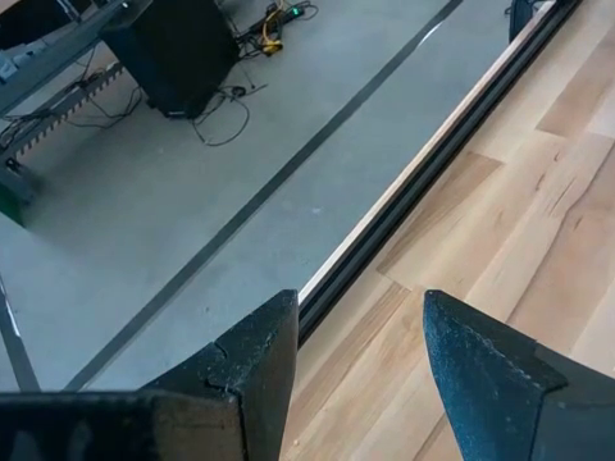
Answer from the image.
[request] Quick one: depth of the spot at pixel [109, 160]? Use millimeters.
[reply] 2439 millimeters
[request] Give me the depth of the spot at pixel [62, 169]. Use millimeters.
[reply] 2597 millimeters
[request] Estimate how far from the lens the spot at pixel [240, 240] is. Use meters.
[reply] 1.691 meters
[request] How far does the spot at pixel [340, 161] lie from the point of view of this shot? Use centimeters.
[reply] 172.1 centimeters
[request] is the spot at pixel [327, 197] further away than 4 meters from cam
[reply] No
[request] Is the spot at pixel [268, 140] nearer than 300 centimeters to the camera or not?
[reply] Yes
